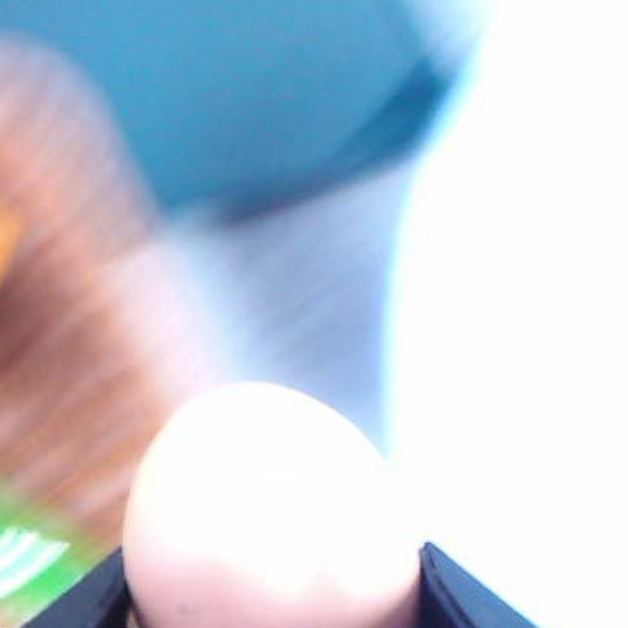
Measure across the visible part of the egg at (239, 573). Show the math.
True span ≈ 3.8 cm
Edge pixels: (134, 600), (414, 530)
Apparent span = √((414 − 134)² + (600 − 530)²) = 289 px
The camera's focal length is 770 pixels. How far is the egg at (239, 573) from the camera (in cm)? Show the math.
Distance = focal length × true span / apparent span = 770 × 3.8 / 289 = 10.1 cm
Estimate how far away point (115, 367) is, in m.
0.251
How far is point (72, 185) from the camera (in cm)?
26.3
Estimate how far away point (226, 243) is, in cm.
35.3
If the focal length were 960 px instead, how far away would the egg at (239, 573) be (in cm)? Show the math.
Distance = focal length × true span / apparent span = 960 × 3.8 / 289 = 12.6 cm
